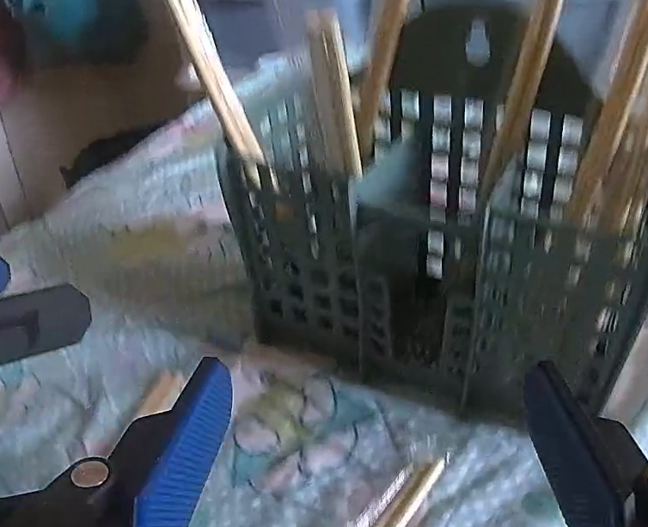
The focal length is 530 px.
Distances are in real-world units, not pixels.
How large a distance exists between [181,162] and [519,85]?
0.329 metres

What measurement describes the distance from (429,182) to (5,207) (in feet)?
5.019

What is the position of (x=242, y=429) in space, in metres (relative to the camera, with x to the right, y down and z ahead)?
(-0.038, 0.075, 0.230)

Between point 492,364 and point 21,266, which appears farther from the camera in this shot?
point 21,266

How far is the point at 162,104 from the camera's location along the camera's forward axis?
1168 mm

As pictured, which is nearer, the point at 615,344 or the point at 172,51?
the point at 615,344

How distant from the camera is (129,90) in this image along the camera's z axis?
1162 millimetres

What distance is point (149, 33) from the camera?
1.064 m

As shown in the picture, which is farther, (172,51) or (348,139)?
(172,51)

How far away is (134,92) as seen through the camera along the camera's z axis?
1.163m

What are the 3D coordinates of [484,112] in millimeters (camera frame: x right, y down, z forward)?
(70, -67, 218)

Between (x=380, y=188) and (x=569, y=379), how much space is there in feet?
0.350

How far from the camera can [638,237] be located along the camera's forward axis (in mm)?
149

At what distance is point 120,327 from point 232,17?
589 mm

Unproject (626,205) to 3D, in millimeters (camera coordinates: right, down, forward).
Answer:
(118, -22, 182)

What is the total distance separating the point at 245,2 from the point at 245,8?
11 millimetres

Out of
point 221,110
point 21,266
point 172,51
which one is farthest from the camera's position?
point 172,51

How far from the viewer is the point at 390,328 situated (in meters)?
0.223

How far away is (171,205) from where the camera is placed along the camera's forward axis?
39.3 cm

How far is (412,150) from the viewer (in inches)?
8.92

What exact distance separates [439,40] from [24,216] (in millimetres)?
1588

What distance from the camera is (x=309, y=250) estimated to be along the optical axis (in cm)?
22.0

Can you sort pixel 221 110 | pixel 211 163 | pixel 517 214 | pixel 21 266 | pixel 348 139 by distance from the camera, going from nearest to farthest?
pixel 517 214 → pixel 348 139 → pixel 221 110 → pixel 21 266 → pixel 211 163
